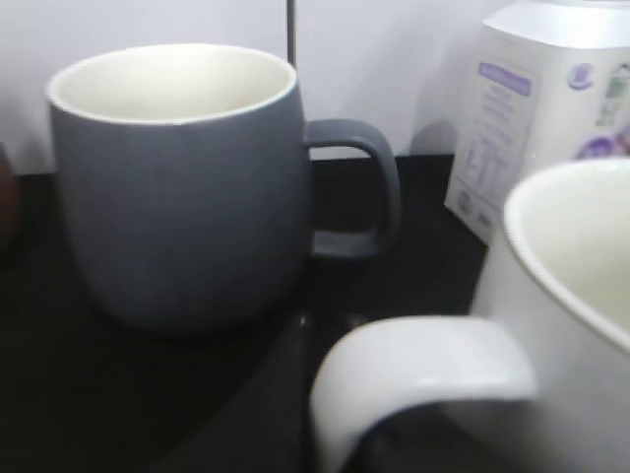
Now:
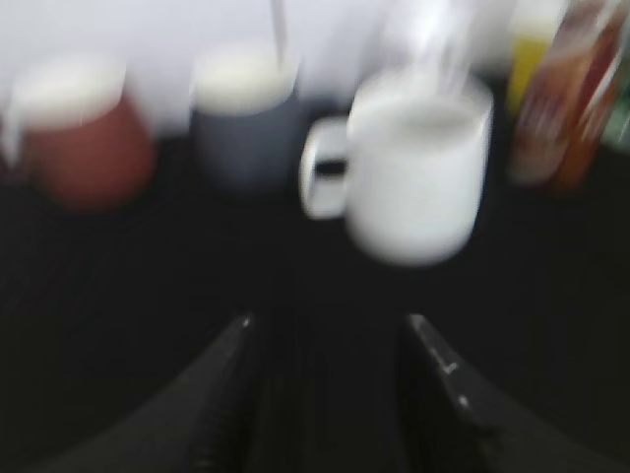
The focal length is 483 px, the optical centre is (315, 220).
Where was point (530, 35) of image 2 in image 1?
out of view
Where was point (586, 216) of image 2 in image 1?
out of view
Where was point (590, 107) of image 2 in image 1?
out of view
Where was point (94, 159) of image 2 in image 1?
out of view
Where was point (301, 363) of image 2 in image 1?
out of view
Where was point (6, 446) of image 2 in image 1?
out of view
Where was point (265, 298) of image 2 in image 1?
out of view
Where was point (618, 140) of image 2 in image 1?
out of view
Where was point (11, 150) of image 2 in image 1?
out of view
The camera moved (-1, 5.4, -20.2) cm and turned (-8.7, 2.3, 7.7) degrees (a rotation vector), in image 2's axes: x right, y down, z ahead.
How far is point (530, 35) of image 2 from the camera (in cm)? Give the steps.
In image 1: out of view, so can't triangulate
Depth: about 42.2 cm
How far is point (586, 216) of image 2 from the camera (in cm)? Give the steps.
In image 1: out of view, so can't triangulate
Depth: about 32.5 cm
